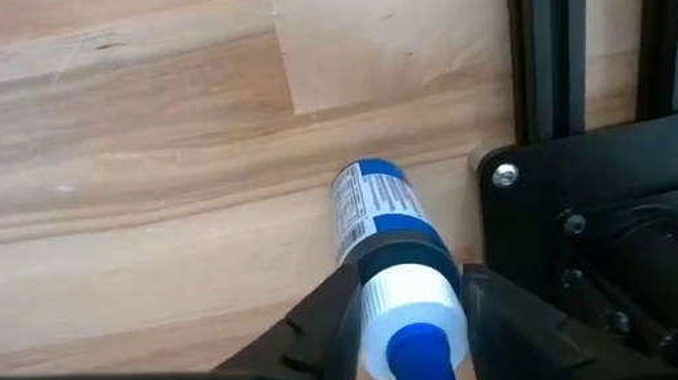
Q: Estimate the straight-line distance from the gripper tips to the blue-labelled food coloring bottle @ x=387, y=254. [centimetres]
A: About 0.9 cm.
